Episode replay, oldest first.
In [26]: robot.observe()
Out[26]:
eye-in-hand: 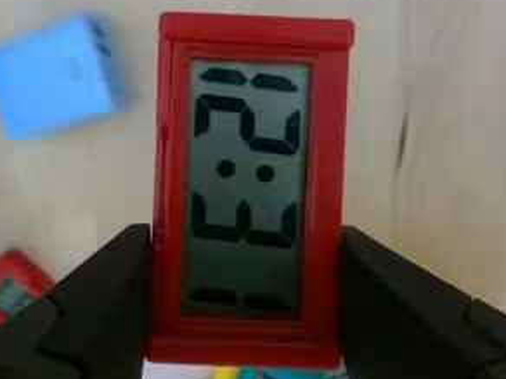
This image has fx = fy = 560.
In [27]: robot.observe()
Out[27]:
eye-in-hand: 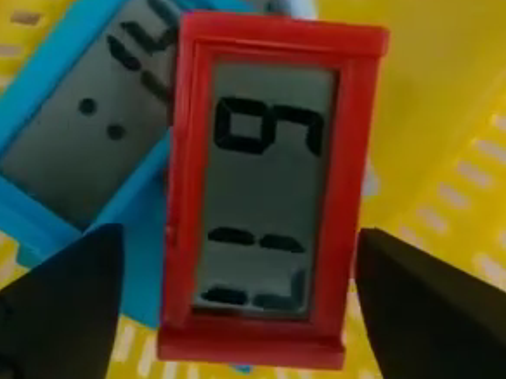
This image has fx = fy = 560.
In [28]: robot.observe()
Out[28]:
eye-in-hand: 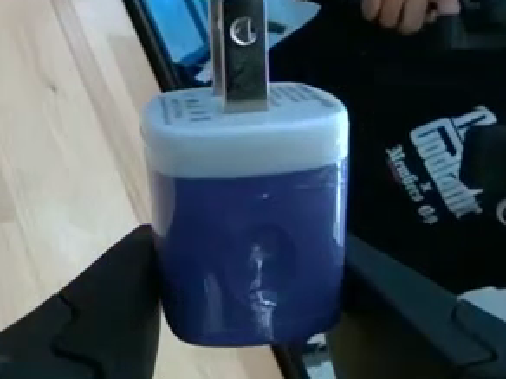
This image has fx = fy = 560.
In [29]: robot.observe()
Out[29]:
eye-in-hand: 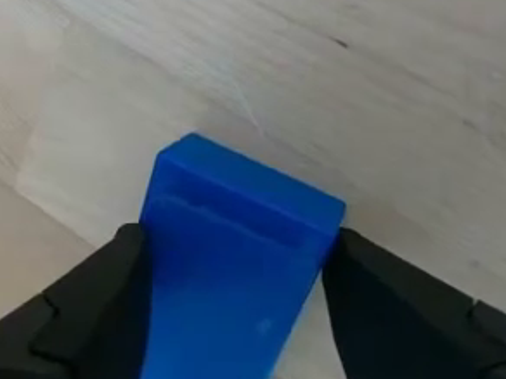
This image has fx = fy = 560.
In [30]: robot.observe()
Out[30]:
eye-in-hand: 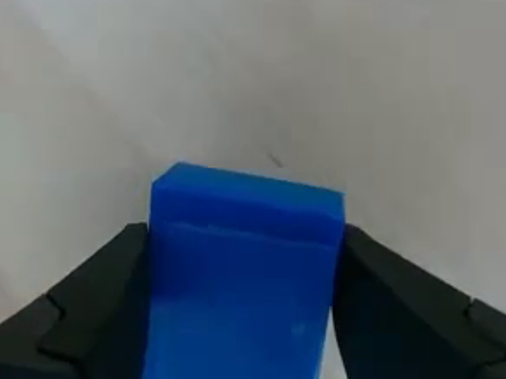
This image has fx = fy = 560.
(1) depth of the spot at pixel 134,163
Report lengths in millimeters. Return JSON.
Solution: {"result_mm": 123}
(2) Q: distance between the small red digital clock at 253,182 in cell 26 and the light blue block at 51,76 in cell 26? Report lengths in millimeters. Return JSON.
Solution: {"result_mm": 174}
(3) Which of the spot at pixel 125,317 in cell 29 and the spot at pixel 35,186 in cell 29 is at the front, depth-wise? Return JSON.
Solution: {"result": "spot at pixel 125,317 in cell 29"}
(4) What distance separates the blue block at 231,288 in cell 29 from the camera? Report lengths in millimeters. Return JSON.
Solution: {"result_mm": 96}
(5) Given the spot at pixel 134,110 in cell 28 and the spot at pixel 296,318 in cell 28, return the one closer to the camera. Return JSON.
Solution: {"result": "spot at pixel 296,318 in cell 28"}
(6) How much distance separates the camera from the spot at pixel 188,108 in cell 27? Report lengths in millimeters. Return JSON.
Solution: {"result_mm": 95}
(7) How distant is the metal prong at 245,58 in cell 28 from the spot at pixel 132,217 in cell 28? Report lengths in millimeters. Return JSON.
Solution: {"result_mm": 318}
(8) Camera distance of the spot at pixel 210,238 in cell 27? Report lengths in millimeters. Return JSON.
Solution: {"result_mm": 101}
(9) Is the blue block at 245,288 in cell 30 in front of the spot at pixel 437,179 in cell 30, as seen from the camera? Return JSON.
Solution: {"result": true}
